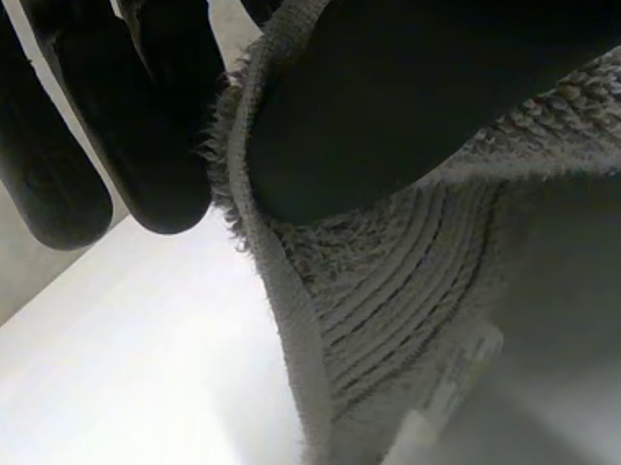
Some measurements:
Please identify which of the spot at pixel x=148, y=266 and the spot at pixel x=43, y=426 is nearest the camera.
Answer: the spot at pixel x=43, y=426
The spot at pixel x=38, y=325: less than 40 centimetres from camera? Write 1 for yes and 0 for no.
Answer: 0
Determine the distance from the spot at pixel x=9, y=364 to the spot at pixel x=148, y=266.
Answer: ~16.6 centimetres
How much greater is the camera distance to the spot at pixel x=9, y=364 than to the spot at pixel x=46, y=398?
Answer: ~10.5 centimetres
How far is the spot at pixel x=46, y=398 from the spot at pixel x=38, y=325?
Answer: ~15.6 centimetres
